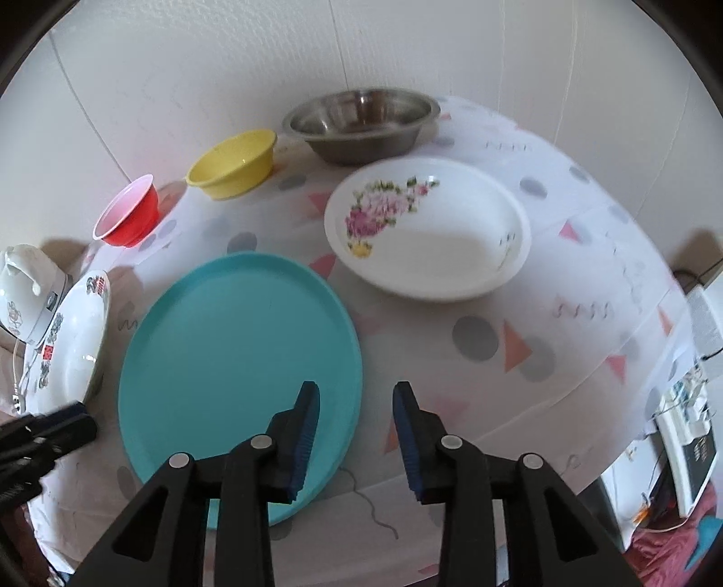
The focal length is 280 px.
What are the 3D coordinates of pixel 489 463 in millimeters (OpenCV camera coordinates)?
(40, 46, 67)

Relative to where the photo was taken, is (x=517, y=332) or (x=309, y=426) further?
(x=517, y=332)

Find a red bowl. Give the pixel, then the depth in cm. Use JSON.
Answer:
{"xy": [129, 216], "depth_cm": 22.1}

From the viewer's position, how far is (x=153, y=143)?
0.261m

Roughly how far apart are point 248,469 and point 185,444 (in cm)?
12.8

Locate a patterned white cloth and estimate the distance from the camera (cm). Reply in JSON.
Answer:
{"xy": [542, 316], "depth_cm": 15.4}

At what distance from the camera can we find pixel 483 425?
5.10 inches

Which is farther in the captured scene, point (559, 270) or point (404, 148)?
point (404, 148)

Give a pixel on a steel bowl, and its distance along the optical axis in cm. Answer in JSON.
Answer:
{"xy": [361, 120], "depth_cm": 28.3}

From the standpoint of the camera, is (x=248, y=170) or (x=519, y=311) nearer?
(x=519, y=311)

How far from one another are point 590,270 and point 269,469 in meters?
0.245

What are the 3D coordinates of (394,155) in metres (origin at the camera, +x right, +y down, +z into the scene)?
(0.037, -0.156, 0.243)

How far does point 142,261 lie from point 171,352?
158 millimetres

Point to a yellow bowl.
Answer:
(235, 163)

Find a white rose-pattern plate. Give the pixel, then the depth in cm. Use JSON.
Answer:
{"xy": [427, 228], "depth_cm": 19.8}

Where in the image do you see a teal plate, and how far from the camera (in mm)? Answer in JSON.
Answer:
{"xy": [239, 361], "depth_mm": 170}

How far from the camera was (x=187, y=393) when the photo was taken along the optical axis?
162mm

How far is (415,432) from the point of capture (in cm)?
8.0

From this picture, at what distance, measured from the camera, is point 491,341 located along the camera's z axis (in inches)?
5.96

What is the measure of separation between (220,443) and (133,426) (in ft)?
0.281

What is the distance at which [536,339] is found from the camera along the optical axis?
0.484ft

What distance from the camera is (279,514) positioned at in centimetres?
11.0

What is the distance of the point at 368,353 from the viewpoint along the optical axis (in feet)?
0.524
